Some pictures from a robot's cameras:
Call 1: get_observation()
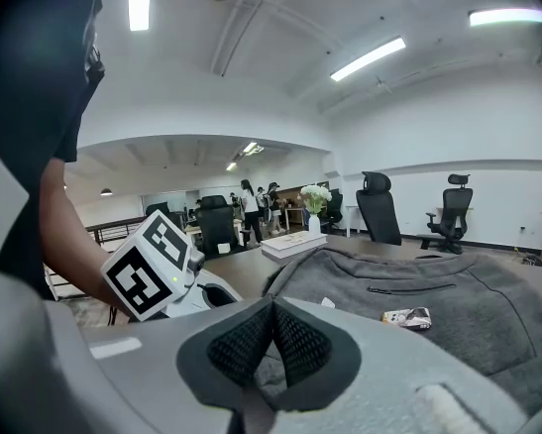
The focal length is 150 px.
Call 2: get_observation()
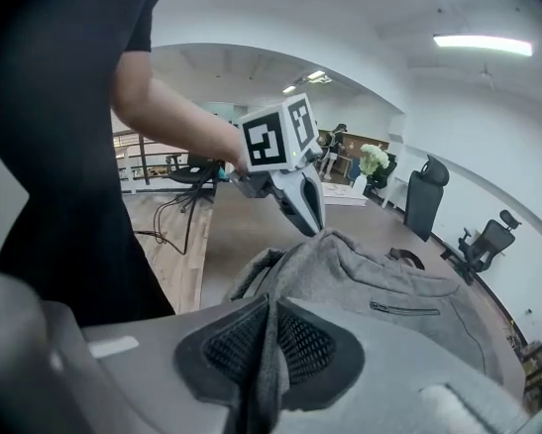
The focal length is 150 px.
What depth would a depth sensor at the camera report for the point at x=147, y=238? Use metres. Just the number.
1.23
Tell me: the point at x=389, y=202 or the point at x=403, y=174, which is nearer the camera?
point at x=403, y=174
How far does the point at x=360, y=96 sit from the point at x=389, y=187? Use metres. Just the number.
2.67
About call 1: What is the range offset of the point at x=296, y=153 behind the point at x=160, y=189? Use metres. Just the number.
0.76
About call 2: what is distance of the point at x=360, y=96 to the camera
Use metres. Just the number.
3.11
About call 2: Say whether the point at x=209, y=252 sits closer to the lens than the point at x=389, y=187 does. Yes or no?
yes
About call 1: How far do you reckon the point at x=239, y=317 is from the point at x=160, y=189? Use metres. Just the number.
4.93
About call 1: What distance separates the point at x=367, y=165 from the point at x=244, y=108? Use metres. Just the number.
2.67
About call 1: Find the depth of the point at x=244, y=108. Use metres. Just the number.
2.27
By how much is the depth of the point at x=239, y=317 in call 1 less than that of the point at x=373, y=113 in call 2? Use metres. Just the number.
2.84
